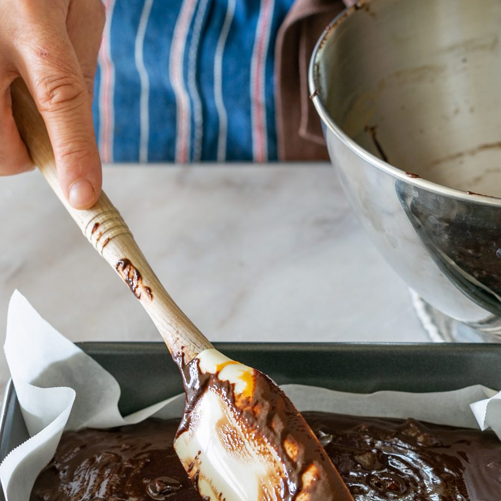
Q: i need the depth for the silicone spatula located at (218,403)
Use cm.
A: 59.8 cm
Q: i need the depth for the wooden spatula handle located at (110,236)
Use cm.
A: 62.7 cm
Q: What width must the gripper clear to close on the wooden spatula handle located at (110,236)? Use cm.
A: 1.6 cm
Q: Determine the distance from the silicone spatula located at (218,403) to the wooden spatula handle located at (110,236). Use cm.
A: 9.1 cm
